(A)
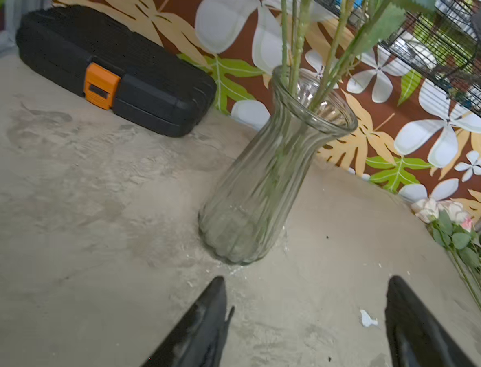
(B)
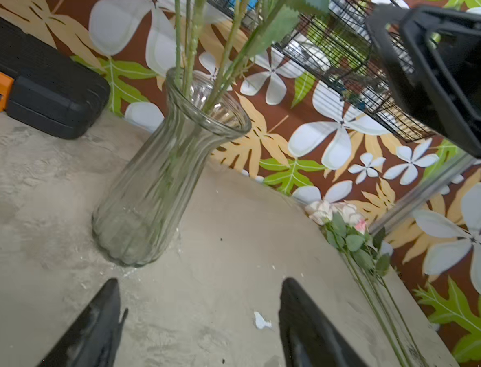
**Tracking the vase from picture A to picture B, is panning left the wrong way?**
No

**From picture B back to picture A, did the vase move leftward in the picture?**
No

